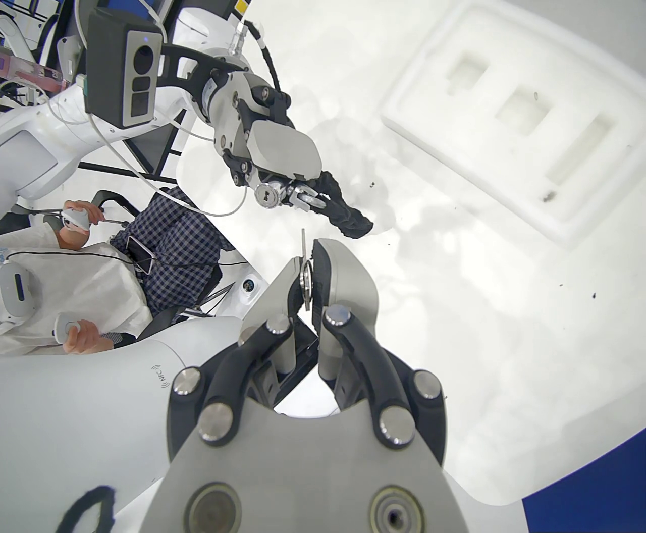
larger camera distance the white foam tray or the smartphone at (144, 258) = the smartphone
